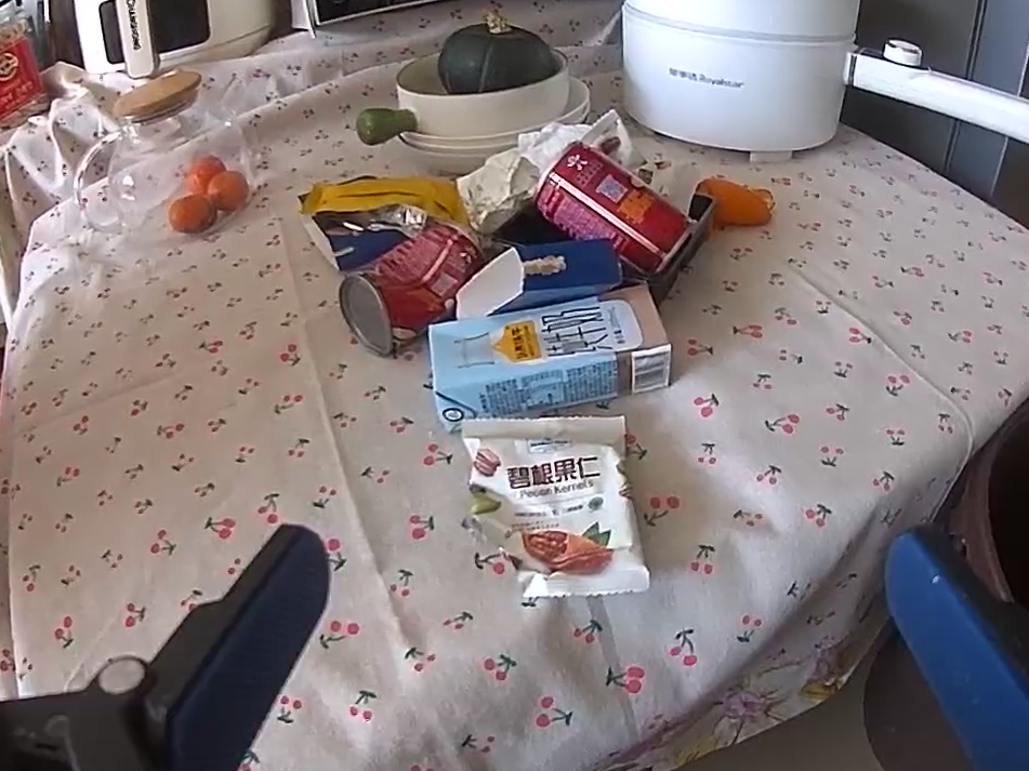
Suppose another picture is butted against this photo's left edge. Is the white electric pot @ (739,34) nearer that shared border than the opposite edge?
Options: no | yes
no
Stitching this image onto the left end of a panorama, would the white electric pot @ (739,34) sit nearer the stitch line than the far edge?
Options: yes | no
yes
